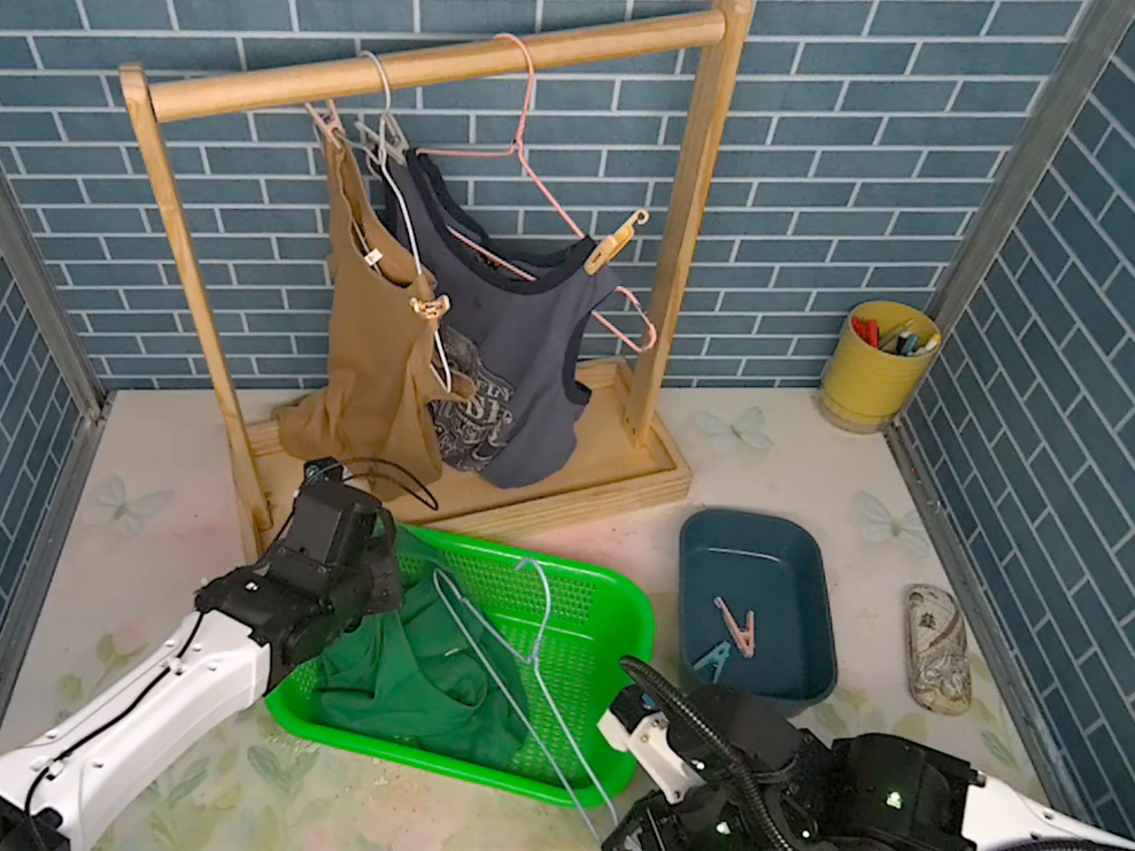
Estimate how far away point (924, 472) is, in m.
1.217
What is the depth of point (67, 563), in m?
1.060
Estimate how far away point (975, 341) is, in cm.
109.1
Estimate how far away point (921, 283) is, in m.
1.128
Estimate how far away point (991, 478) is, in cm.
106.5
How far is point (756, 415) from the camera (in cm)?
122.3
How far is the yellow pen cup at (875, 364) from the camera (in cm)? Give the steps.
Real size ≈ 12.6 cm
Endpoints: (835, 344), (915, 384)
Apparent size = √((915 − 835)² + (384 − 344)²) = 89 px
Focal length ≈ 850 px
Distance = focal length × real size ÷ apparent size = 850 × 12.6 ÷ 89 = 120.3 cm
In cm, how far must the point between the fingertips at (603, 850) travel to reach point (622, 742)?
10.3
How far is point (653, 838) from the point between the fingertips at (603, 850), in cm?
10.7
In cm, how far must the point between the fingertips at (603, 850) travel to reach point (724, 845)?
13.6
